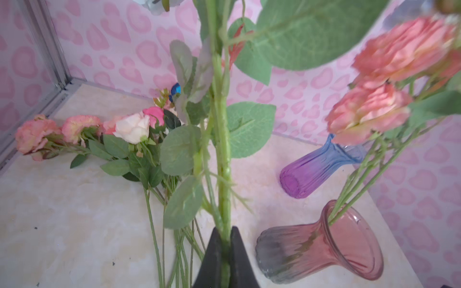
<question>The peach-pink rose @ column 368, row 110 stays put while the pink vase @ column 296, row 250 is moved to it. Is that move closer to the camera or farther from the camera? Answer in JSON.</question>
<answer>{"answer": "closer"}</answer>
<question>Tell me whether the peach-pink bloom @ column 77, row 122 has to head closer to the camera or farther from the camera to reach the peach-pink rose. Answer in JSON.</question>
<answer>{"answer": "closer"}</answer>
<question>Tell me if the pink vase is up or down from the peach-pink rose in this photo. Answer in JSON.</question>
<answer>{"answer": "down"}</answer>
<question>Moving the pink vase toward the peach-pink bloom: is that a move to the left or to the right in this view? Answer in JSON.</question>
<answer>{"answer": "left"}</answer>
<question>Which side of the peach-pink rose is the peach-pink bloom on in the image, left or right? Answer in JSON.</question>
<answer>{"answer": "left"}</answer>
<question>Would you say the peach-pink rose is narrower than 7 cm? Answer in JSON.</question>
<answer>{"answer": true}</answer>
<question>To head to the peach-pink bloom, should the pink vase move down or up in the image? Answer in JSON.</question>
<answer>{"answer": "up"}</answer>
